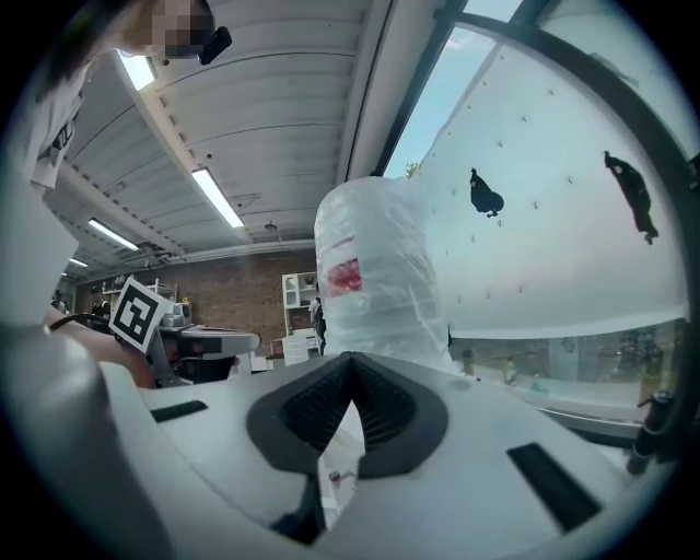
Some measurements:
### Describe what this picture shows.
A fisheye view from behind a gripper with dark fingertips looks up into a workshop-like room, with a tall bundle wrapped in clear plastic standing by a large window.

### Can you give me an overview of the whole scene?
The camera looks over a pale gripper with black ribbed pads into a room with a white ribbed ceiling, strip lights and a brick wall at the back. A large plastic-wrapped bundle stands in the middle, next to a big window partly covered by a pale sheet with dark patches on it. On the left are part of a person and a square black-and-white marker.

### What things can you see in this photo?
There's a gripper with black ribbed pads, a tall plastic-wrapped bundle, a black-and-white square marker, a brick wall, ceiling lights, white shelving, a large window and part of a person.

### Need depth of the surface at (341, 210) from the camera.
323 mm

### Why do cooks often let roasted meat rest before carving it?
Resting helps the meat hold on to its juices, so less runs out when it's cut.

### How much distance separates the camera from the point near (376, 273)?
266 mm

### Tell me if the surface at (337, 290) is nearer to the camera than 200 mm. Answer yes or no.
no

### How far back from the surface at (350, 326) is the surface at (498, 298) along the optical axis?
372 mm

